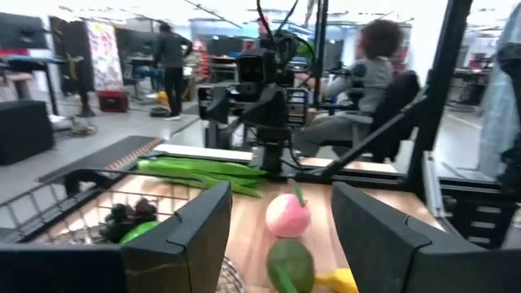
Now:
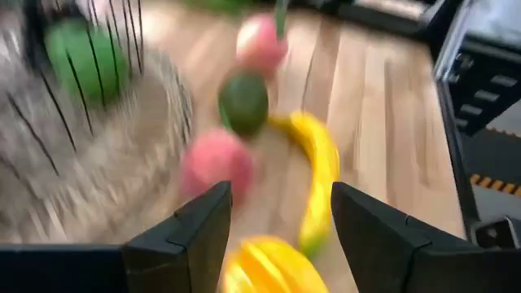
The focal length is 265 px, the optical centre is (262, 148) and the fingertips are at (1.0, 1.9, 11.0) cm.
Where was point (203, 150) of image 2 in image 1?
out of view
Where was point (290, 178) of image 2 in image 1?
out of view
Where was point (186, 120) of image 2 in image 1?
[238, 289]
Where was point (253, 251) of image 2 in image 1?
out of view
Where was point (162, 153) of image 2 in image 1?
out of view
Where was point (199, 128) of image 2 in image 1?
out of view
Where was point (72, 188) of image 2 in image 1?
out of view
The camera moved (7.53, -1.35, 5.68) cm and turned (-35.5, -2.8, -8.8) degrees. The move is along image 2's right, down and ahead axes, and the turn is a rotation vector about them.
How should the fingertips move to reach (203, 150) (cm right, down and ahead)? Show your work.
In image 1: out of view, so can't triangulate
Estimated depth ≈ 24.6 cm
Right of the camera = (x − centre x) × depth ÷ focal length = (203 − 262) × 24.6 ÷ 265 = -5.5 cm
Down from the camera = (y − centre y) × depth ÷ focal length = (150 − 148) × 24.6 ÷ 265 = 0.2 cm
From the fingertips = (right, down, depth) − fingertips = (-5.5, 0.2, 24.6) − (1.0, 1.9, 11.0) = (-6.5, -1.7, 13.6) cm
Would the fingertips close on that exact spot? no
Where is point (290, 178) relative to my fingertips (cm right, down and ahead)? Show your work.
In image 1: out of view, so can't triangulate
Estimated depth ≈ 32.3 cm
Right of the camera = (x − centre x) × depth ÷ focal length = (290 − 262) × 32.3 ÷ 265 = 3.4 cm
Down from the camera = (y − centre y) × depth ÷ focal length = (178 − 148) × 32.3 ÷ 265 = 3.7 cm
From the fingertips = (right, down, depth) − fingertips = (3.4, 3.7, 32.3) − (1.0, 1.9, 11.0) = (2.4, 1.8, 21.3) cm
Would the fingertips close on that exact spot? no
